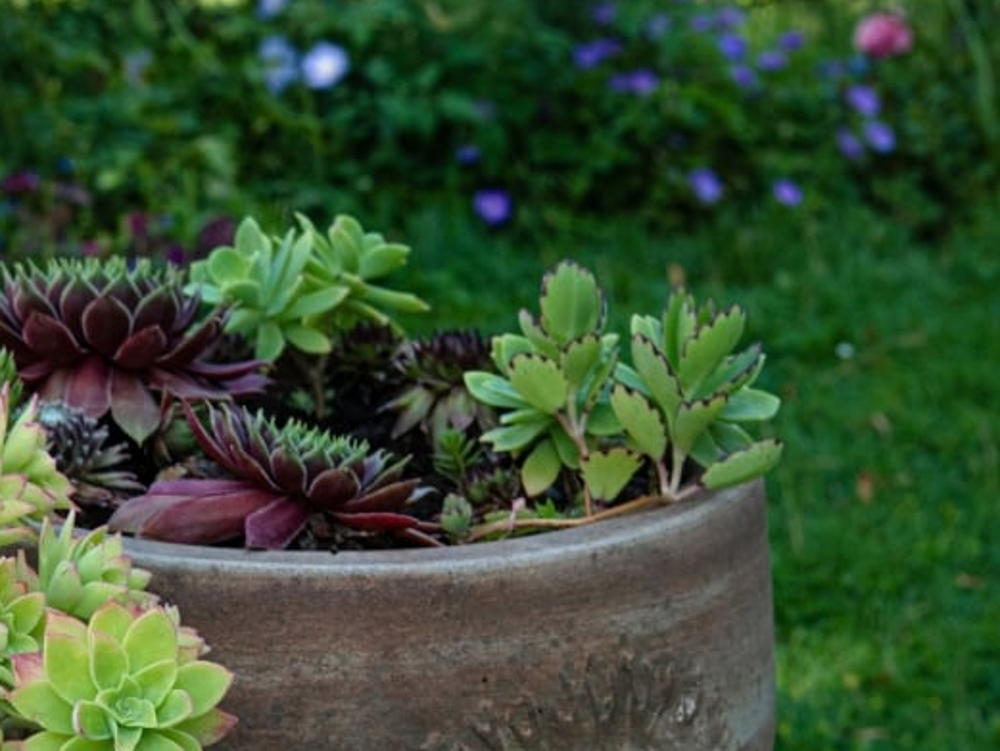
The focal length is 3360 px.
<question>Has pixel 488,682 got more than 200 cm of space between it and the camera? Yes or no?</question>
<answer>No.</answer>
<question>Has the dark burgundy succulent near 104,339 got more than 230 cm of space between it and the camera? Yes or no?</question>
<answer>No.</answer>
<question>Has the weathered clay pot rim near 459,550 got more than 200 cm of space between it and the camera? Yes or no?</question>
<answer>No.</answer>
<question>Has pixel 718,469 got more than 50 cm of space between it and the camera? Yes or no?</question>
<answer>Yes.</answer>
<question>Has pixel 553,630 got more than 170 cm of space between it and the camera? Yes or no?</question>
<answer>No.</answer>
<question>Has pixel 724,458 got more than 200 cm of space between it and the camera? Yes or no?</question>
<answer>No.</answer>
